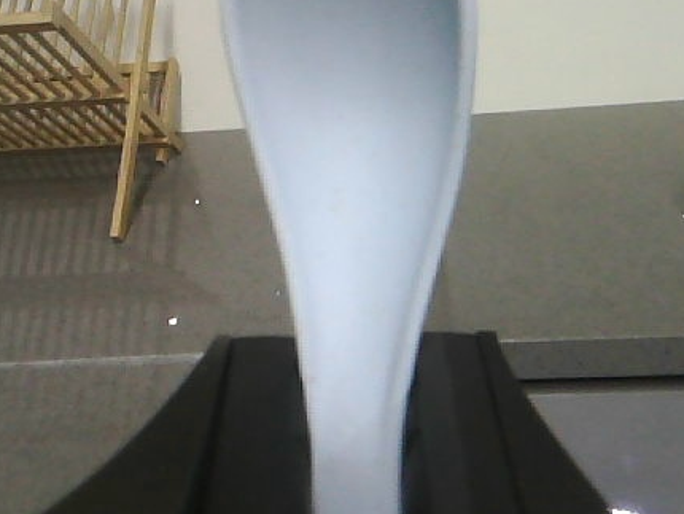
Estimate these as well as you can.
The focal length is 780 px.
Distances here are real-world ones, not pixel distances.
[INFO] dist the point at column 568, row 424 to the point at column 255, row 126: 0.655 metres
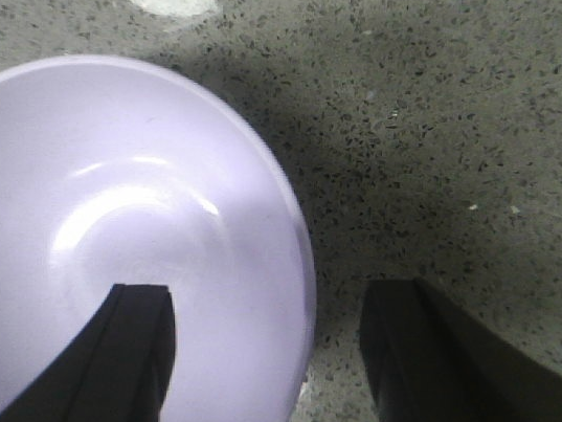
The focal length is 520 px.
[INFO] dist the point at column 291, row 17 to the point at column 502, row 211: 0.108 metres
